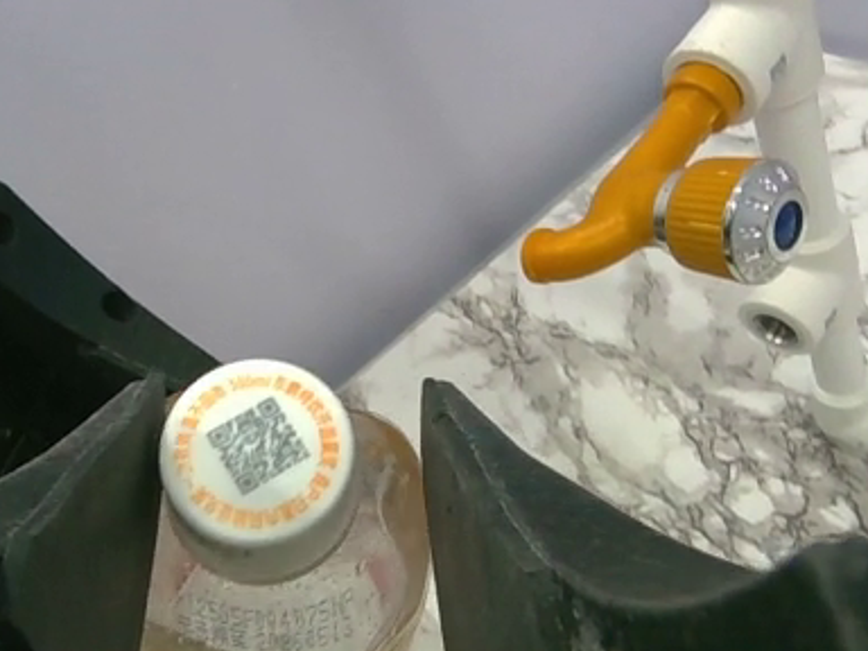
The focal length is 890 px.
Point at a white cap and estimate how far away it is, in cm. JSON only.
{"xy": [256, 457], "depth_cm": 14.0}
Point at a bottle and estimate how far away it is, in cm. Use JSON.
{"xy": [290, 563], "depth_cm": 13.9}
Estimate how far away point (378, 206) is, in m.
0.711
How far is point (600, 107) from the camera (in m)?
0.785
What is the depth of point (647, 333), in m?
0.625
